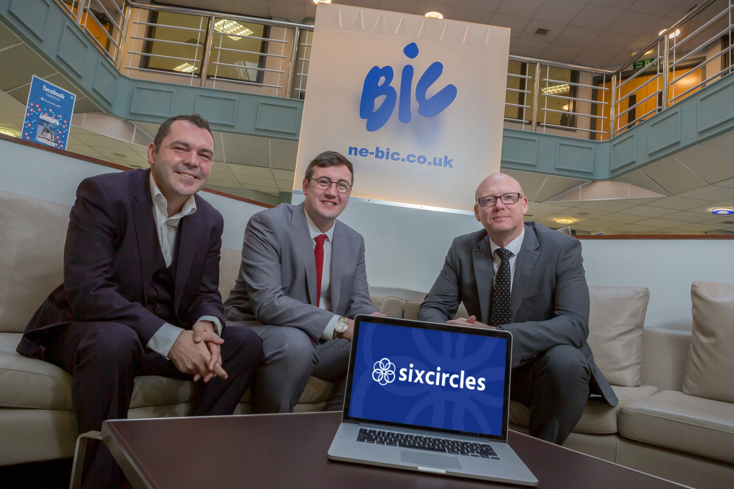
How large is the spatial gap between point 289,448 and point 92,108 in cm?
613

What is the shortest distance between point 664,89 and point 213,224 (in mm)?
5724

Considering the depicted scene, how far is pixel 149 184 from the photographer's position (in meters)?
1.40

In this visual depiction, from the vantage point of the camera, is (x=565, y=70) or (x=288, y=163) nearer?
(x=288, y=163)

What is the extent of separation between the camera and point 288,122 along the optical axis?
226 inches

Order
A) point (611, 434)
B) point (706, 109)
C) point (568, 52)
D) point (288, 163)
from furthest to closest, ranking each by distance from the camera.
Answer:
point (568, 52)
point (288, 163)
point (706, 109)
point (611, 434)

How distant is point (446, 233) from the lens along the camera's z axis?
2714 millimetres

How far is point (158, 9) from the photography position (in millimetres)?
4903

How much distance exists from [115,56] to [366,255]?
5714 mm

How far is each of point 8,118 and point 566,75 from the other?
9216 mm

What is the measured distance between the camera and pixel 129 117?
5711mm

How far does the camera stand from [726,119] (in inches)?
169

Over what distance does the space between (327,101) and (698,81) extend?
7.44 m

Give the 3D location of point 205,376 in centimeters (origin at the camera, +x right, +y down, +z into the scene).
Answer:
(-46, 37, 121)

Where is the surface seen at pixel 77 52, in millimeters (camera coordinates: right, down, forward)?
(-3184, -2104, 4686)

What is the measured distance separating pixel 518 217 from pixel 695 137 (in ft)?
14.2

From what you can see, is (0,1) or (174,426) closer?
(174,426)

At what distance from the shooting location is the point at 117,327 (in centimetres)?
113

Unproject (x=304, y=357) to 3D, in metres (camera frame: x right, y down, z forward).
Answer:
(-0.20, 0.36, 1.36)

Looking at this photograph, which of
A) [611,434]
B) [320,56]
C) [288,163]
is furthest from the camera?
[288,163]

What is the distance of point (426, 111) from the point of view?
2767mm

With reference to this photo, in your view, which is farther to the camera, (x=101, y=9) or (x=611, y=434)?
(x=101, y=9)

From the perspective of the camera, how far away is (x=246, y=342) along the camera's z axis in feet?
4.32
